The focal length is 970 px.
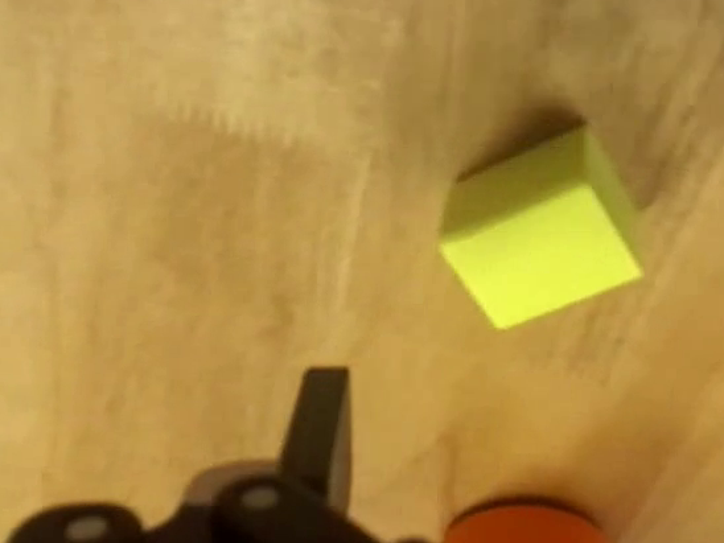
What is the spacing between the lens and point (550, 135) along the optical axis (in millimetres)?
211

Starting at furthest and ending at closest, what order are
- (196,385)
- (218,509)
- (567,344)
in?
(196,385), (567,344), (218,509)

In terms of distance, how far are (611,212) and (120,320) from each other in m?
0.137

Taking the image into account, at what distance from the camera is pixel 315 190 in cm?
22.8

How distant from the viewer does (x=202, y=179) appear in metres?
0.229

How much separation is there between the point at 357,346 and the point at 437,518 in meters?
0.080

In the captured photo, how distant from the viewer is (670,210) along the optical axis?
0.220m

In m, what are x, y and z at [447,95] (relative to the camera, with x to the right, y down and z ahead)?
(0.018, -0.038, 0.207)

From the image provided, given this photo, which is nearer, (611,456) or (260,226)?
(260,226)

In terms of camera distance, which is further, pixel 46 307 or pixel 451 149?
pixel 46 307

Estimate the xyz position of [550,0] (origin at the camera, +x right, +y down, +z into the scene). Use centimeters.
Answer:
(3.7, -5.4, 19.1)

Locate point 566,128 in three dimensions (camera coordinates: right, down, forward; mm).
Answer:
(45, -31, 209)

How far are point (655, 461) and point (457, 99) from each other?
0.134 m

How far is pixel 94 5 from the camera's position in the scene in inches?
7.99

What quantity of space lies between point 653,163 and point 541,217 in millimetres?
39

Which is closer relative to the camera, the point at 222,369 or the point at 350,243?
the point at 350,243

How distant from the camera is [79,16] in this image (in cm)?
20.5

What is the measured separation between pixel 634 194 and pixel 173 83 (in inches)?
4.14

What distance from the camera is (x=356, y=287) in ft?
0.808

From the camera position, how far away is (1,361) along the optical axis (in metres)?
0.278

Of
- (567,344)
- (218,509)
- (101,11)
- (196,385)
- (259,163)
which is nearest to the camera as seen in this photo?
(218,509)

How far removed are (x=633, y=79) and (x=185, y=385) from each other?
150mm

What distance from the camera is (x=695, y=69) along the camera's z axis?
197 mm
